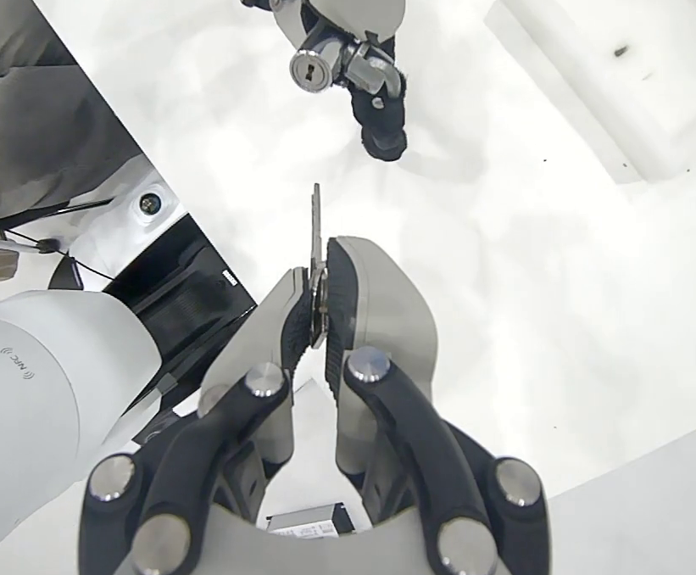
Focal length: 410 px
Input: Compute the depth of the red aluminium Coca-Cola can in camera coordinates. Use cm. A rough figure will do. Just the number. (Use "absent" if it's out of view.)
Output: absent
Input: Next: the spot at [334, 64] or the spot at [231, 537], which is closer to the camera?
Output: spot at [231, 537]
